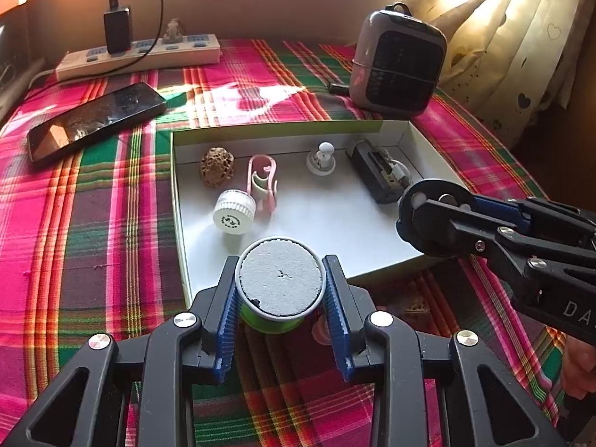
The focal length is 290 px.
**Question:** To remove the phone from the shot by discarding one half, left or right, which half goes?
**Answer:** left

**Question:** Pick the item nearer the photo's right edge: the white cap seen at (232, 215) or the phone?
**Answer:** the white cap

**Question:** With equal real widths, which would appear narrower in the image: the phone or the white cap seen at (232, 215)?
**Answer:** the phone

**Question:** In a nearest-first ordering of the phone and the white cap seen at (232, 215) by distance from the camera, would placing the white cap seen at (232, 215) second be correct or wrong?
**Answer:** wrong

